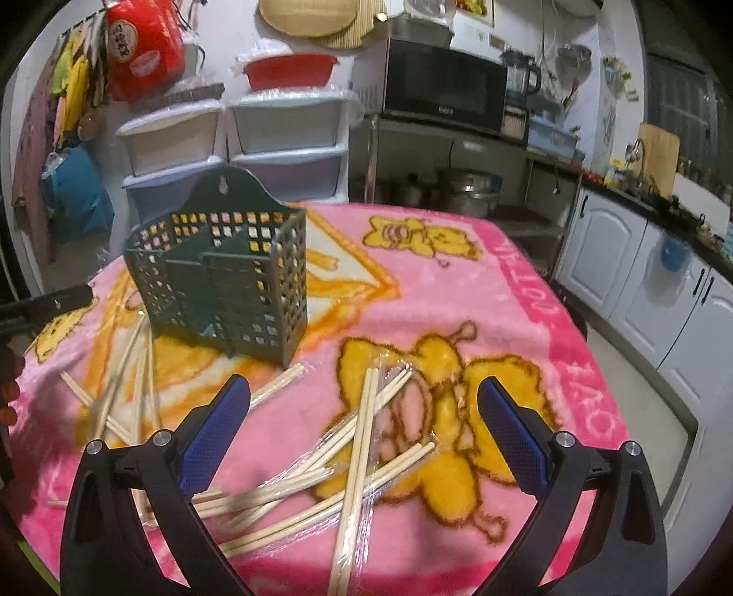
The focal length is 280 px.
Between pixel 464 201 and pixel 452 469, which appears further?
pixel 464 201

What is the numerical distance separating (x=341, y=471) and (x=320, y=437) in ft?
0.105

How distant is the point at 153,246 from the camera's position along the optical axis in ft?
0.771

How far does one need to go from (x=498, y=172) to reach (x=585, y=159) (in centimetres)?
60.8

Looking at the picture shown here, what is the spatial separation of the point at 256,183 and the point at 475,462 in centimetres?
29.2

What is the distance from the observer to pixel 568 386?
0.225 metres

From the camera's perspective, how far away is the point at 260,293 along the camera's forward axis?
7.82 inches

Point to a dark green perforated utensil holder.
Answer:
[225, 274]

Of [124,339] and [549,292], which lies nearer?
[124,339]

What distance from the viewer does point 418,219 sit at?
0.589 meters

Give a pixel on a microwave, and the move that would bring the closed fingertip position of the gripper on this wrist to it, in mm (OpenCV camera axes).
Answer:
(439, 87), offset (225, -674, 506)

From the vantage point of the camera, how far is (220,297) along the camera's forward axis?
209 mm

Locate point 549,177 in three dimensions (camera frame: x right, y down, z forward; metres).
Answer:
(1.073, -0.717, 1.243)

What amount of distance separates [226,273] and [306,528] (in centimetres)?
18.5

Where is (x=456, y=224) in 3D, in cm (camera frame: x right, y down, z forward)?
(20.5, -17.0, 58.6)

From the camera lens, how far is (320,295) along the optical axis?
33.1cm

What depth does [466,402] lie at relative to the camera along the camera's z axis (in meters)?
0.219

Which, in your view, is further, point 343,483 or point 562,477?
point 343,483

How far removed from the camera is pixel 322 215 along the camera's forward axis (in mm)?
574
